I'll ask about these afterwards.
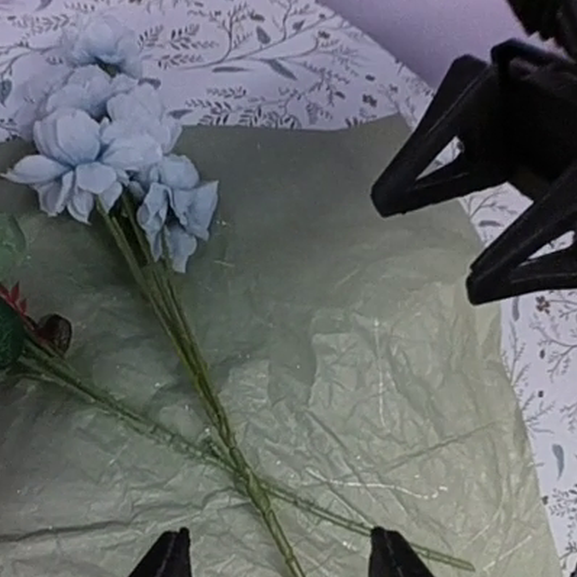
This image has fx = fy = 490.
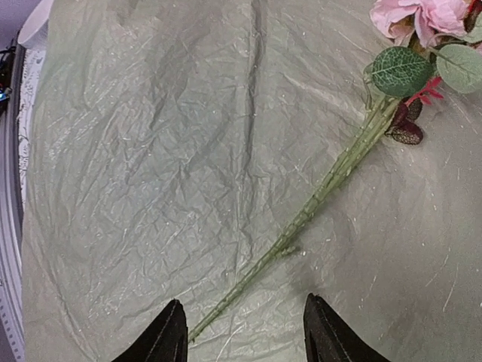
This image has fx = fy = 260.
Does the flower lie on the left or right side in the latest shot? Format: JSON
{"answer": "right"}
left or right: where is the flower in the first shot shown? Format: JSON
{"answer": "left"}
